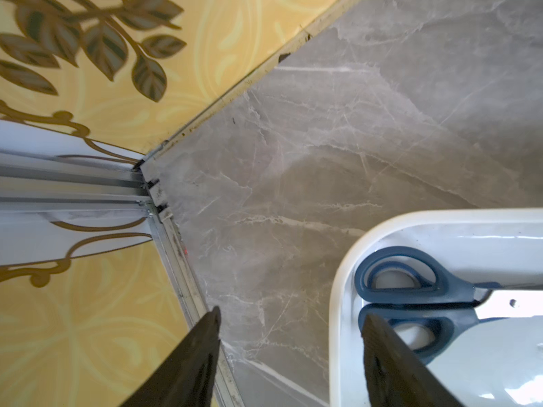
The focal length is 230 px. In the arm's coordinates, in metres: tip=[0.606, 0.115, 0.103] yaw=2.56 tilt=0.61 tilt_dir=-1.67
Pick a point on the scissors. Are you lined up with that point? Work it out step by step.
Scissors: at (445, 306)
Spot straight below the gripper: (322, 272)
Gap right in the image ≈ 0.079 m
Gap up in the image ≈ -0.011 m
Image right, in the arm's axes = (cos(yaw), sin(yaw)) = (cos(2.56), sin(2.56)) = (-0.836, 0.549)
Image up, in the arm's axes = (-sin(yaw), cos(yaw)) = (-0.549, -0.836)
Move = gap right × image right + gap up × image up = 0.079 × (-0.836, 0.549) + (-0.011) × (-0.549, -0.836) = (-0.060, 0.053) m
New position = tip + move = (0.606, 0.115) + (-0.060, 0.053) = (0.546, 0.168) m
Length of the move = √((-0.060)² + 0.053²) = 0.080 m
Lined up (within 0.02 m)? 0.080 ≥ 0.02, so no
